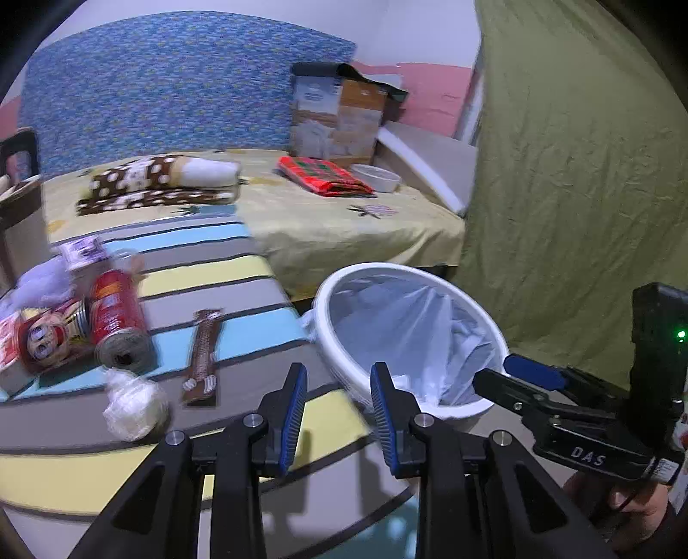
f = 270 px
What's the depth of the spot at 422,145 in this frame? ~1.061 m.
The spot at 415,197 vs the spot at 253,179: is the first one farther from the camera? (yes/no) Yes.
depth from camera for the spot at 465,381 ~0.327 m.
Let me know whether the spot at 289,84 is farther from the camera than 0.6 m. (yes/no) Yes.
